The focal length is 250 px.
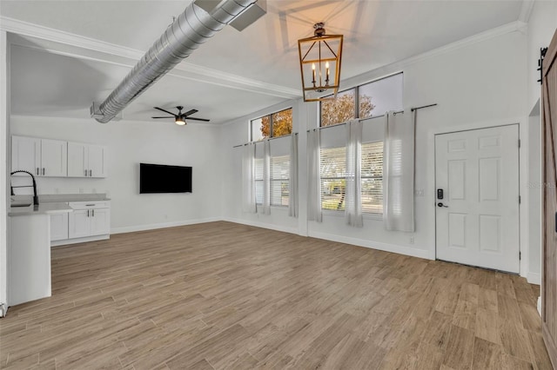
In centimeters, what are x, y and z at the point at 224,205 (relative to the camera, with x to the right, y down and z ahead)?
(-188, 72, 874)

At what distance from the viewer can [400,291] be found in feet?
9.53

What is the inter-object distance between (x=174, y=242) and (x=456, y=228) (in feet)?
17.4

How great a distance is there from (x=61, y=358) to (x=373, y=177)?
471cm

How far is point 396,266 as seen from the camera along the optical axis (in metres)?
3.78

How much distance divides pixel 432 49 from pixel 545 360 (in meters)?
4.07

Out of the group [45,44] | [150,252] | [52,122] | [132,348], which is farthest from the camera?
[52,122]

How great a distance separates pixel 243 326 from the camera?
222 centimetres

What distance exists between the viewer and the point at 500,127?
11.3ft

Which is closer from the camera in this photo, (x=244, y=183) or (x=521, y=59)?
(x=521, y=59)

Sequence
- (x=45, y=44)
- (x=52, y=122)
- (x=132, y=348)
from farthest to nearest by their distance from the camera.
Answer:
(x=52, y=122), (x=45, y=44), (x=132, y=348)

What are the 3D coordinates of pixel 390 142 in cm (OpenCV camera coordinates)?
(198, -76, 440)

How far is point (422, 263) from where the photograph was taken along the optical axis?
153 inches

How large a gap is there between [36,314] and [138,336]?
4.18 ft

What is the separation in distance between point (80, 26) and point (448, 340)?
506cm

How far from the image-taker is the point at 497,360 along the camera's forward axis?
69.9 inches

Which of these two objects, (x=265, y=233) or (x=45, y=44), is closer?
(x=45, y=44)

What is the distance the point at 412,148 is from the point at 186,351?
4175mm

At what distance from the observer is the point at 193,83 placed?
481 cm

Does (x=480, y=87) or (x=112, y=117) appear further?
(x=112, y=117)

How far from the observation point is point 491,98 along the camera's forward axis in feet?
11.6

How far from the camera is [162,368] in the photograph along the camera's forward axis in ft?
5.62

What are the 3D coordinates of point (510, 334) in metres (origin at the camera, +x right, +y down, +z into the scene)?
(1.93, 1.25, 2.07)
